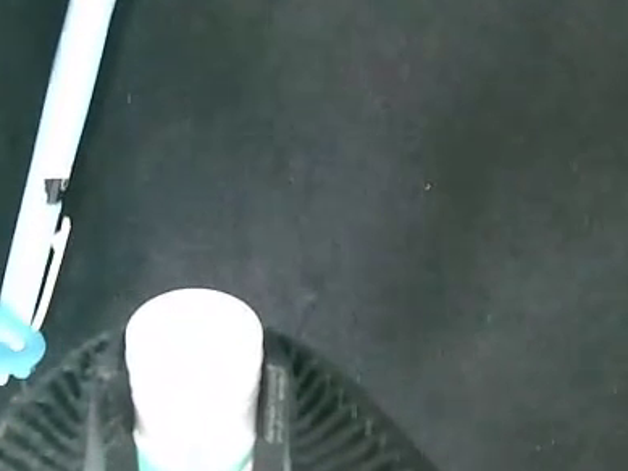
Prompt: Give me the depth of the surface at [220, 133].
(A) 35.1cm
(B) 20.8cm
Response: B

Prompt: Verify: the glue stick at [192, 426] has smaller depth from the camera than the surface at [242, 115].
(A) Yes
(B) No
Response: A

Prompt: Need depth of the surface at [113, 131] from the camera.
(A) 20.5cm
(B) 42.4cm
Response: A

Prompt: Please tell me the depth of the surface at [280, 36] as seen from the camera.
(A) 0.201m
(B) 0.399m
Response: A

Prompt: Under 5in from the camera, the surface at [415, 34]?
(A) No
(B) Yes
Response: A

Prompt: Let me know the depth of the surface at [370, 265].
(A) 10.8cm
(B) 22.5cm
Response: B

